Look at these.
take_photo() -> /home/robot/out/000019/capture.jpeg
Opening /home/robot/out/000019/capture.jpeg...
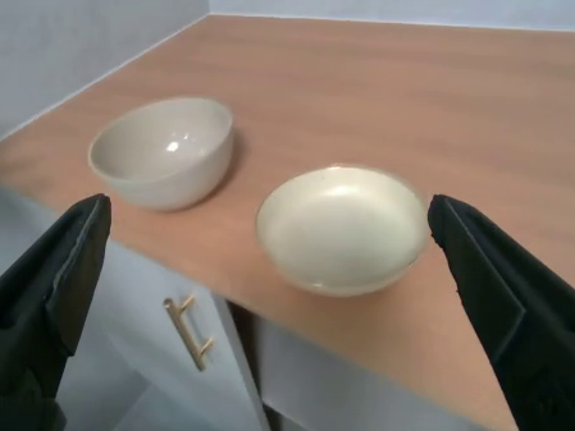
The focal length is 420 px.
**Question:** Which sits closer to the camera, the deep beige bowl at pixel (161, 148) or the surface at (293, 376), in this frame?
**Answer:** the deep beige bowl at pixel (161, 148)

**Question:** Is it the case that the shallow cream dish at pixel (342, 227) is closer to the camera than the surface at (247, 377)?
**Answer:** yes

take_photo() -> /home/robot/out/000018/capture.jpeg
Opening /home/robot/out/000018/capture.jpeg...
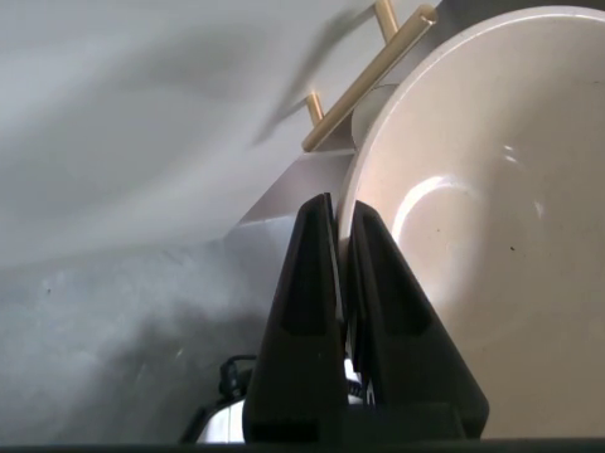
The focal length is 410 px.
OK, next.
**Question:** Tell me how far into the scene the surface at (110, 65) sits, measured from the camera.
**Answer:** 0.170 meters

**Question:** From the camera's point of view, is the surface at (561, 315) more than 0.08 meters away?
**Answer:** yes

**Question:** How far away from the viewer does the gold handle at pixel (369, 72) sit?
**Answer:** 0.216 meters

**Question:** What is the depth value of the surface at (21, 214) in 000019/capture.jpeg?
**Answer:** 0.605 meters

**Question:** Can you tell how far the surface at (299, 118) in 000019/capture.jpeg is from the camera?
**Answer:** 0.529 meters

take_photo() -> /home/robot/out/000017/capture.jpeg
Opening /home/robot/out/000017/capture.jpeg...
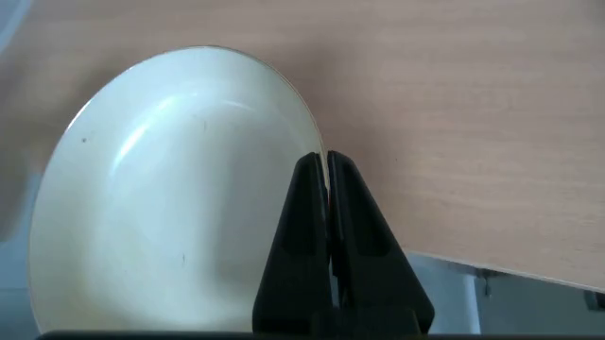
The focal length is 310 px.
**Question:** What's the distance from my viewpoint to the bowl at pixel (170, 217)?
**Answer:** 0.167 meters

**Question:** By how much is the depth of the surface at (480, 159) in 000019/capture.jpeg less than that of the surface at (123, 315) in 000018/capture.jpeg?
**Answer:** 0.271 meters

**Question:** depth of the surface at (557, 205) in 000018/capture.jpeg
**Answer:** 0.159 meters

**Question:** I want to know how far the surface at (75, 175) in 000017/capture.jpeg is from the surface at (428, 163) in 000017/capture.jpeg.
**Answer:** 0.229 meters

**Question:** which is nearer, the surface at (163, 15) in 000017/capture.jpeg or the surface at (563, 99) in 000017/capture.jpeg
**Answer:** the surface at (563, 99) in 000017/capture.jpeg

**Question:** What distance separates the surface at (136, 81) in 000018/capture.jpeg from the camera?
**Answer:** 0.187 meters

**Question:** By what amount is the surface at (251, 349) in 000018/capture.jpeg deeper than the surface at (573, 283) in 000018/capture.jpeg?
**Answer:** 0.627 meters

